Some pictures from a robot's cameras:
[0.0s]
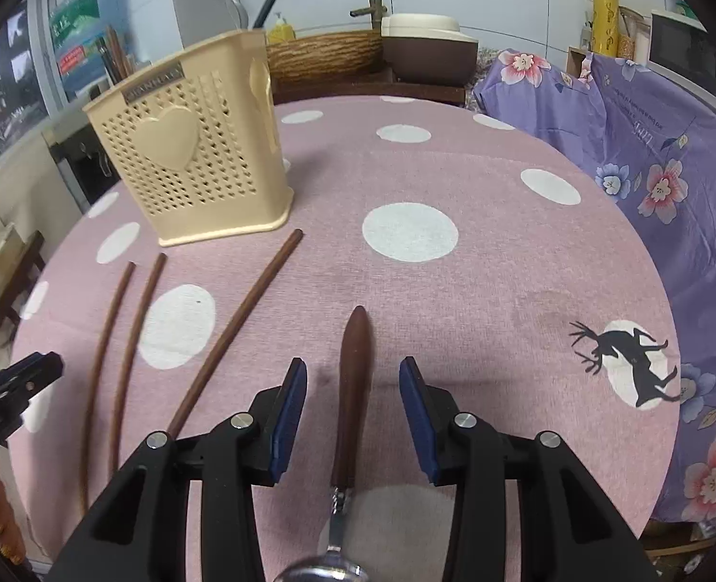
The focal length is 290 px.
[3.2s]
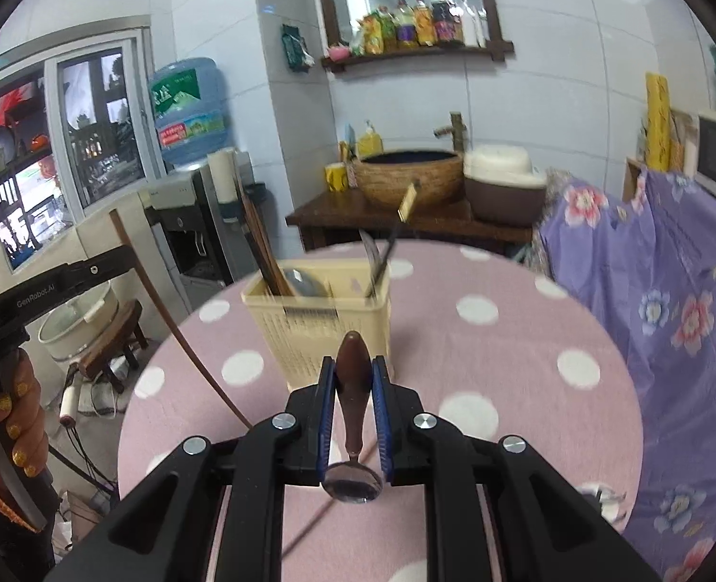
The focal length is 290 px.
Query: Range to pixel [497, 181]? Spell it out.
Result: Sixty-two centimetres.
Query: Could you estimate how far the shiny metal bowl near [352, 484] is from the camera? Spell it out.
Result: Ten centimetres.
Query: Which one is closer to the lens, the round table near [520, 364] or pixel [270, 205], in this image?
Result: The round table near [520, 364].
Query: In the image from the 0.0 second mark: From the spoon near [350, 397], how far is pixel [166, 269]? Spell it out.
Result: Nineteen centimetres.
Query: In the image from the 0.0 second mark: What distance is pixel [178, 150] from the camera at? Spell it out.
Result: Sixteen centimetres.
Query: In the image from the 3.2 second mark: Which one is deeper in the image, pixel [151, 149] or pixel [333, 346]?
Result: Pixel [151, 149].
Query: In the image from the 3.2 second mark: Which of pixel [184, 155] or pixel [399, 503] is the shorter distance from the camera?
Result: Pixel [399, 503].
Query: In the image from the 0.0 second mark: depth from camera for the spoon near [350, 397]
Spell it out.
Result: Fourteen centimetres.
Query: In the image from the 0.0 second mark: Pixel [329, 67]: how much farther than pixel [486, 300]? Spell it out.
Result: Forty-four centimetres.
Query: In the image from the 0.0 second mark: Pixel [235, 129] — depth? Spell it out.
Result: Sixteen centimetres.
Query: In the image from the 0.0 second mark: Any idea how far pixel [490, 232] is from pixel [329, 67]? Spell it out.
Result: Seventy centimetres.
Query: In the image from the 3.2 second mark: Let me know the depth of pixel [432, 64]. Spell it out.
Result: Eighty-seven centimetres.
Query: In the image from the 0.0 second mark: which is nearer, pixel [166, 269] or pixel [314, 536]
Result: Pixel [314, 536].
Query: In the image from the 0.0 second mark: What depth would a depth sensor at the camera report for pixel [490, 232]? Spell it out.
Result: Twenty-one centimetres.
